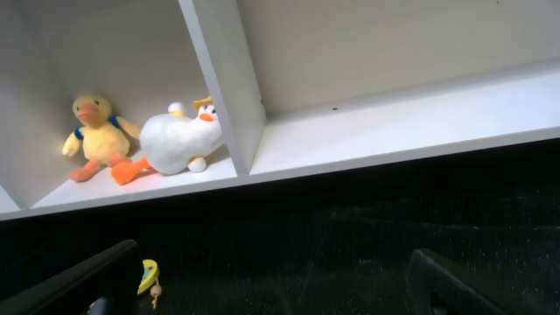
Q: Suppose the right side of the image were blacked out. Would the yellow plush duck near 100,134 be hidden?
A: no
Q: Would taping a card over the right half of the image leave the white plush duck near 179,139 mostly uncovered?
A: yes
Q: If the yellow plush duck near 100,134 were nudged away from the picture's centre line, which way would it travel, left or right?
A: left
